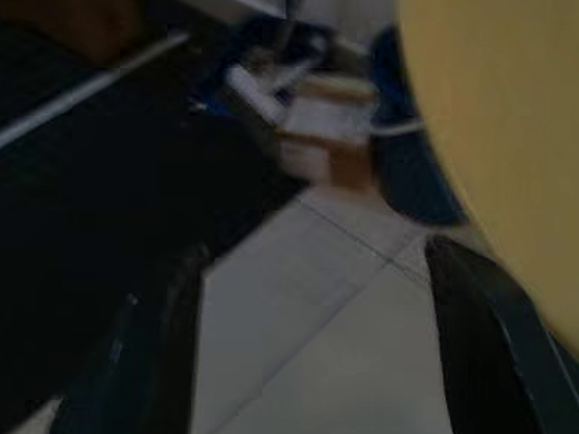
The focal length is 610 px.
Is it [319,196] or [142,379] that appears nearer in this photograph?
[142,379]

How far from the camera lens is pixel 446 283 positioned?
97 mm

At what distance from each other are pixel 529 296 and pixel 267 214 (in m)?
0.943

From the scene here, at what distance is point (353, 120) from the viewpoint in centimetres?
100.7

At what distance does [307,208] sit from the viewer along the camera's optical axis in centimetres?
103.3

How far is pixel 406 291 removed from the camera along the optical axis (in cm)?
93.2

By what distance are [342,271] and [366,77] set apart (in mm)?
424

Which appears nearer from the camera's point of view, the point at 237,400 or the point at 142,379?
the point at 142,379

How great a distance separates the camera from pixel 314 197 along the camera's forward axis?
104.6cm

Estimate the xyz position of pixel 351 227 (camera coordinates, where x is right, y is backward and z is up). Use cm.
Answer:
(10.2, -100.4, -1.6)

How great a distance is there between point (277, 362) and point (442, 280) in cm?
80.5

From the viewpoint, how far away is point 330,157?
1.014 m

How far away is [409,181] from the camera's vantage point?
3.142ft

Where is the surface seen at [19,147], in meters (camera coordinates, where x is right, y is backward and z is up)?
(-0.531, -1.158, 0.137)

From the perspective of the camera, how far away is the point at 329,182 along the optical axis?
1057mm

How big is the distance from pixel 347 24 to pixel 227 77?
10.04 inches

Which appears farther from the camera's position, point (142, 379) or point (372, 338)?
point (372, 338)

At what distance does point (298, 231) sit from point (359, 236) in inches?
3.92

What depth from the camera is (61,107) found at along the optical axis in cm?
123.5

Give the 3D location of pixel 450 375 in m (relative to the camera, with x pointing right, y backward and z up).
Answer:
(0.025, -0.096, -0.025)
